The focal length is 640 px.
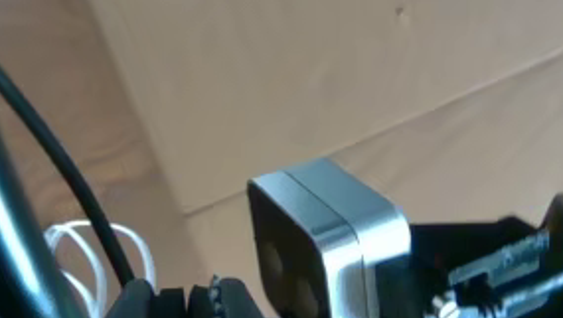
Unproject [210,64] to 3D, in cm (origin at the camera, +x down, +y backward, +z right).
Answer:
(-12.4, -82.8, -9.4)

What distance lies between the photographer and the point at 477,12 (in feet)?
2.46

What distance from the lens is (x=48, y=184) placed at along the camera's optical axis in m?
0.61

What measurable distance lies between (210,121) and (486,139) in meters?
0.33

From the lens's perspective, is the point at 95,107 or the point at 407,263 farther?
the point at 95,107

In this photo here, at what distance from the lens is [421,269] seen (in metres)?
0.15

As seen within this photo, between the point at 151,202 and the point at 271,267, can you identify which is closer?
the point at 271,267

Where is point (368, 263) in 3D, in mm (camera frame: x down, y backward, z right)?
(22, -143, 18)

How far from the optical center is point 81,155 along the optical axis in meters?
0.69

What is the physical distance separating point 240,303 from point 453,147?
2.368 feet

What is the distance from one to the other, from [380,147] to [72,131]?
0.36m

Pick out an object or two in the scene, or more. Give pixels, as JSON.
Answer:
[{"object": "white cable", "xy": [99, 273]}, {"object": "thin black cable", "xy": [54, 153]}]

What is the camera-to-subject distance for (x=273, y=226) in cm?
16.4

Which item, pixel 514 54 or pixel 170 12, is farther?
pixel 170 12

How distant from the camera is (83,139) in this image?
70.6 centimetres

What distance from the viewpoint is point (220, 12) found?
0.81 metres

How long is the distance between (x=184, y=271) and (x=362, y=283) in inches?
27.20

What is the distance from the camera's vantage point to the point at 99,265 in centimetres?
63.5
